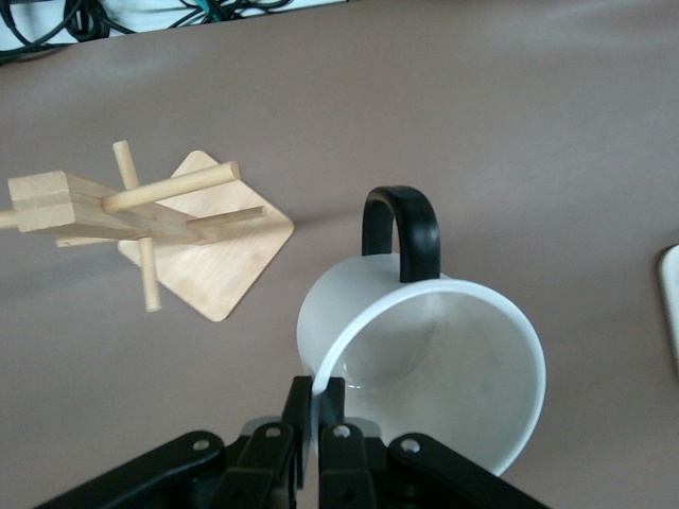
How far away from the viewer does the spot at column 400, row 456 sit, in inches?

Looks like 4.2 in.

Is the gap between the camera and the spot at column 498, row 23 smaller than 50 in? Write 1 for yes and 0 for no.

1

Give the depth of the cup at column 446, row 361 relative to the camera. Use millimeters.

Around 216 mm.

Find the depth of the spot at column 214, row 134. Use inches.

That's 20.6 in.

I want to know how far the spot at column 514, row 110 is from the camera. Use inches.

It's 22.1 in away.

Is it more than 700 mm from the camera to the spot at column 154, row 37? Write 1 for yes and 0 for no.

0

